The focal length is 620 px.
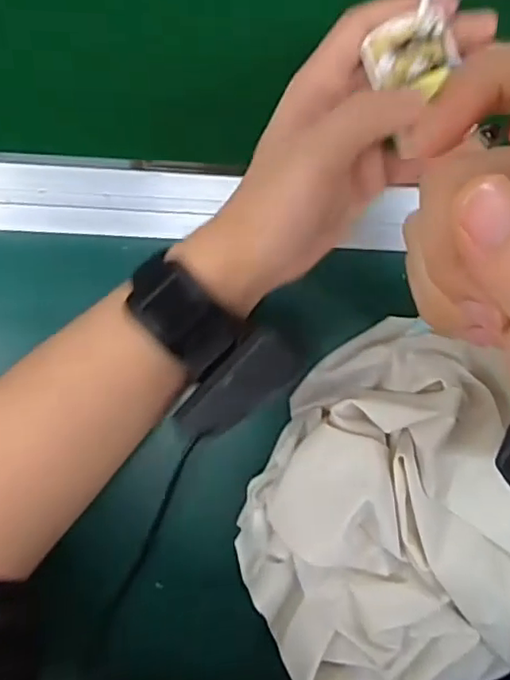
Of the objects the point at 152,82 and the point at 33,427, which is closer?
the point at 33,427

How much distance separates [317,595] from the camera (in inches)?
13.48

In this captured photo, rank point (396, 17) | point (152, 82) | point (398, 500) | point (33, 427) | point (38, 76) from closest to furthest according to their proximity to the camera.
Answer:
point (396, 17)
point (33, 427)
point (398, 500)
point (38, 76)
point (152, 82)

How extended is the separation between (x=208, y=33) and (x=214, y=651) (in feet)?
2.790

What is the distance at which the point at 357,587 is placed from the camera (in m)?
0.342

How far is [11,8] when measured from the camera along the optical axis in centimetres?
78.0

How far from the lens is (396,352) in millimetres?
347

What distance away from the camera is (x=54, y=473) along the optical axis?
30.1 centimetres

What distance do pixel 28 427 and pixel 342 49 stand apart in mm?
228

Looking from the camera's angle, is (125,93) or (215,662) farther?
(125,93)

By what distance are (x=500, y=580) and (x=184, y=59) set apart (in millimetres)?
847

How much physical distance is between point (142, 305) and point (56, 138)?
2.248 ft

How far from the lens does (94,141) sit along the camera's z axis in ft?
2.953

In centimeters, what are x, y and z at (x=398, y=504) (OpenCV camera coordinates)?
(7.6, 8.6, 32.9)

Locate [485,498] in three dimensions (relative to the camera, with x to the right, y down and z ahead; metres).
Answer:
(0.127, 0.086, 0.338)

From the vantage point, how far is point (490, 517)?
0.338 m

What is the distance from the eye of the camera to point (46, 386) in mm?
300

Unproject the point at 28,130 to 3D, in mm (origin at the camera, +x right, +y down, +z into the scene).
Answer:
(-306, -286, 843)

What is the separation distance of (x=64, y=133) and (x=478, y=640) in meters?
0.802

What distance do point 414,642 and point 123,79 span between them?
2.698 ft

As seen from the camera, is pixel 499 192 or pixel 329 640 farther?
pixel 329 640

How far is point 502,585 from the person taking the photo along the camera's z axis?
1.099 ft

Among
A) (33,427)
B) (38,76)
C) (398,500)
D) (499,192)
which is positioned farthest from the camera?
(38,76)
